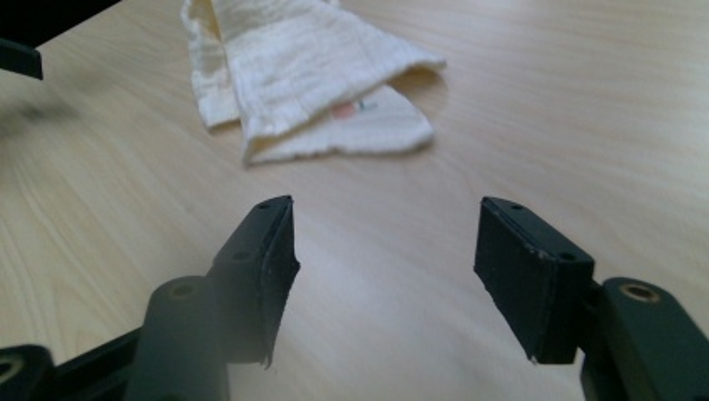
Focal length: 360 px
The scene depth at pixel (201, 65) is 32 cm.
The scene depth at pixel (398, 161) is 21 cm.
The scene depth at pixel (186, 87) is 31 cm.
